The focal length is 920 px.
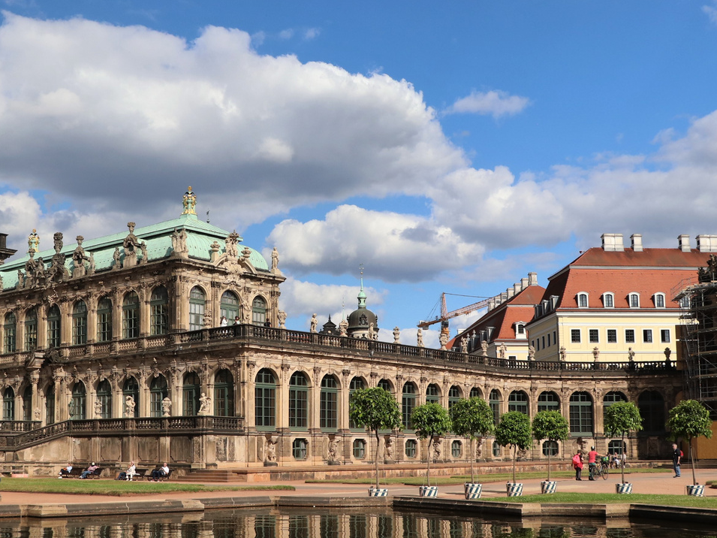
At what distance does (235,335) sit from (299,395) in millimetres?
6204

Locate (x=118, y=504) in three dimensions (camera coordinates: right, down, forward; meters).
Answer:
(-7.34, 7.22, 27.52)

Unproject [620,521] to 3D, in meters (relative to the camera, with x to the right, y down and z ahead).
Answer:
(7.55, 7.32, 27.07)

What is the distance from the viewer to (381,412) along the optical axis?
178ft

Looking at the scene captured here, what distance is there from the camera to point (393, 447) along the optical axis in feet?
208

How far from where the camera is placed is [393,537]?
74.1 feet

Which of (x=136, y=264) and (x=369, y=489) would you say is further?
(x=136, y=264)

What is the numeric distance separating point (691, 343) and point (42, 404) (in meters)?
52.3

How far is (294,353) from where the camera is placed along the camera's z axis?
58.5m

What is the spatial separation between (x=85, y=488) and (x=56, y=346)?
34.6 m

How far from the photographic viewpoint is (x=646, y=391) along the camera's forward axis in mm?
81424

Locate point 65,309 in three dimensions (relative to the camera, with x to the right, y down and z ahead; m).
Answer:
(-22.41, 3.06, 69.05)

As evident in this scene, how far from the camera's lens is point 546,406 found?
8000 centimetres

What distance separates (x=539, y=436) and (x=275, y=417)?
17.8m

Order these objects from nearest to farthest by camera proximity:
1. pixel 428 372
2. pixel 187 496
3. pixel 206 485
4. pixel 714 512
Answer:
1. pixel 714 512
2. pixel 187 496
3. pixel 206 485
4. pixel 428 372

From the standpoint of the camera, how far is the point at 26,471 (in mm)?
55563

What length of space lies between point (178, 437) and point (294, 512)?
76.5 feet

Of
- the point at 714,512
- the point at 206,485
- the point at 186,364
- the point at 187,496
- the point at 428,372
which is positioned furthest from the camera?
the point at 428,372

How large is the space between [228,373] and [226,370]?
0.27 m

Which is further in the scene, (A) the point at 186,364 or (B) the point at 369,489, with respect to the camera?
(A) the point at 186,364

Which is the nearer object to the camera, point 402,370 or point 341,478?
point 341,478

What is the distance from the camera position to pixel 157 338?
202ft

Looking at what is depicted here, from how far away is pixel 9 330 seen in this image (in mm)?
73698
